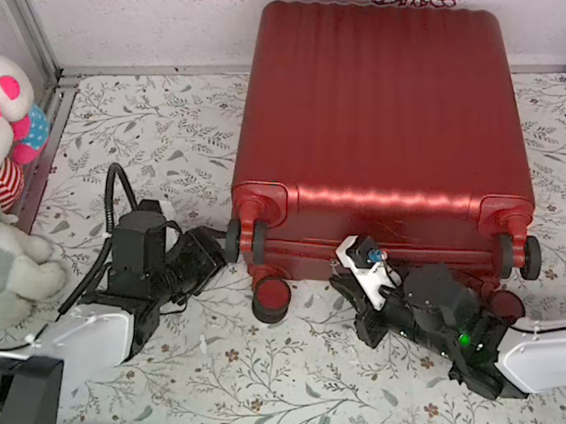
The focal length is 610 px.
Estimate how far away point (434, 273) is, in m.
0.69
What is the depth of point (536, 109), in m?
1.18
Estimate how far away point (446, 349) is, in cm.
71.2
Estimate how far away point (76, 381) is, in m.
0.54
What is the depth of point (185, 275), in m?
0.80
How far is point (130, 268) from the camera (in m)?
0.71
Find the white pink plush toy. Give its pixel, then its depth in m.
(2, 87), 0.935 m
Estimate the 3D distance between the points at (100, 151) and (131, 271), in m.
0.46
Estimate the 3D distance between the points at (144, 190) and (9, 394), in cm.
58.5
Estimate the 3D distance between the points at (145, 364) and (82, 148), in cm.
43.1
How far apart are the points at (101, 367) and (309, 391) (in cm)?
34.5
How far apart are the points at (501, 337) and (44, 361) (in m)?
0.46
